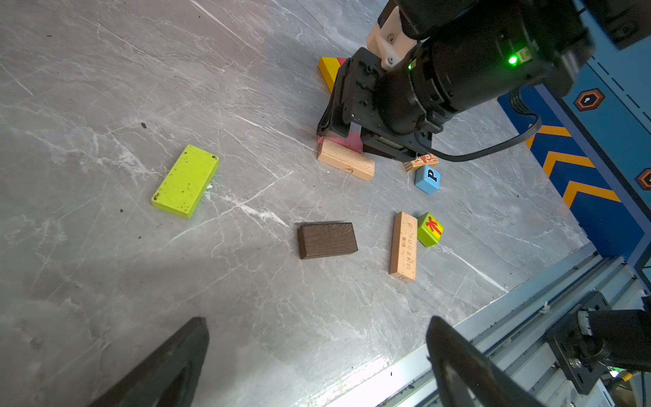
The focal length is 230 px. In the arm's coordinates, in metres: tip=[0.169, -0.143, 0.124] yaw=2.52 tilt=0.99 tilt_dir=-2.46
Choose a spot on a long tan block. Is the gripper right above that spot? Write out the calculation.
Long tan block: pixel (347, 160)
Spot straight below the gripper: (261, 329)
Error right in the image ≈ 0.085 m
Error up in the image ≈ 0.173 m
Image right, in the arm's axes = (cos(yaw), sin(yaw)) = (cos(2.52), sin(2.52)) = (-0.813, 0.582)
Image up, in the arm's axes = (-sin(yaw), cos(yaw)) = (-0.582, -0.813)
Move = error right × image right + error up × image up = 0.085 × (-0.813, 0.582) + 0.173 × (-0.582, -0.813) = (-0.170, -0.091) m
New position = tip + move = (0.169, -0.143) + (-0.170, -0.091) = (-0.001, -0.234) m
Distance to move = √((-0.170)² + (-0.091)²) = 0.193 m
Lined up (within 0.02 m)? 0.193 ≥ 0.02, so no
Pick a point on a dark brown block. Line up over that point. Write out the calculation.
Dark brown block: pixel (329, 239)
Spot straight below the gripper: (261, 329)
Error right in the image ≈ 0.057 m
Error up in the image ≈ 0.074 m
Image right, in the arm's axes = (cos(yaw), sin(yaw)) = (cos(2.52), sin(2.52)) = (-0.813, 0.582)
Image up, in the arm's axes = (-sin(yaw), cos(yaw)) = (-0.582, -0.813)
Move = error right × image right + error up × image up = 0.057 × (-0.813, 0.582) + 0.074 × (-0.582, -0.813) = (-0.089, -0.027) m
New position = tip + move = (0.169, -0.143) + (-0.089, -0.027) = (0.080, -0.170) m
Distance to move = √((-0.089)² + (-0.027)²) = 0.093 m
Lined up already (within 0.02 m)? 0.093 ≥ 0.02, so no
